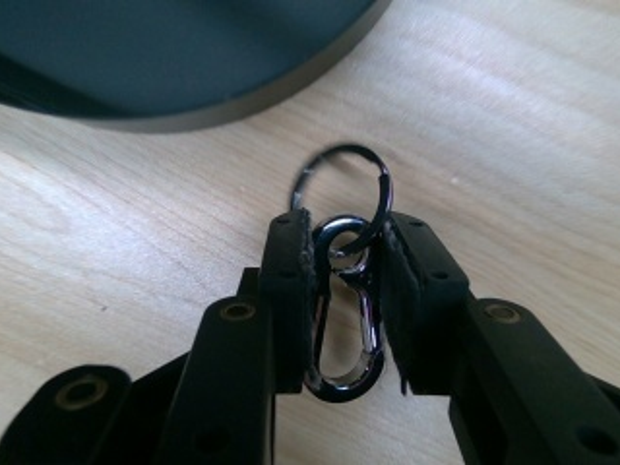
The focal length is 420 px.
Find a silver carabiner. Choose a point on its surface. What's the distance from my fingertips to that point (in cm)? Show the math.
Where the fingertips would meet: pixel (344, 256), depth ≈ 11.2 cm
Silver carabiner: pixel (343, 388), depth ≈ 9.6 cm
Forward = object depth − fingertip depth = 9.6 − 11.2 = -1.6 cm
Right of the fingertips ≈ -0.1 cm
Down from the fingertips ≈ 2.9 cm
Distance = √(forward² + right² + down²) = √((-1.6)² + (-0.1)² + 2.9²) = 3.3 cm
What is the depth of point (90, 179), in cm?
11.6
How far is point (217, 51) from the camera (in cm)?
11.1
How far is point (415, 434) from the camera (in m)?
0.128
